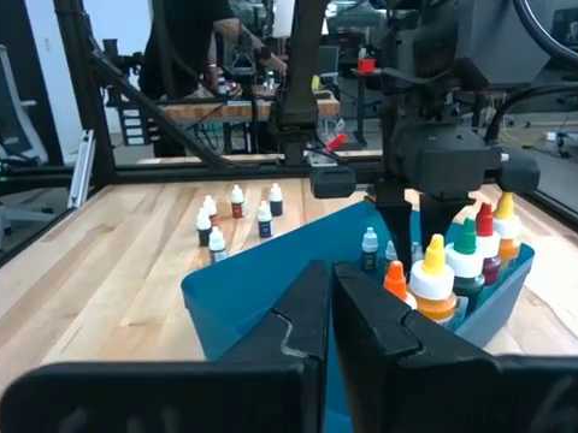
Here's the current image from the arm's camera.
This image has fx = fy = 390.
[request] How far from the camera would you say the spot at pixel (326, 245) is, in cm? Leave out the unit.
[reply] 41.6
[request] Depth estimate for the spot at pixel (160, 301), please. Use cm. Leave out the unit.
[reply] 40.3
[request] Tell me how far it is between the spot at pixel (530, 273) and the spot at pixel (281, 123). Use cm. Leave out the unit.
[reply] 46.0
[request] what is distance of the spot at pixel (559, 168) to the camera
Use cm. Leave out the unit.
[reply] 360.6
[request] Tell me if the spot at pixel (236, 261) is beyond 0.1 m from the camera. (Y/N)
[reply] Y
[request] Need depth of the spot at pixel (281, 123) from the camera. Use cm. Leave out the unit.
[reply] 70.3
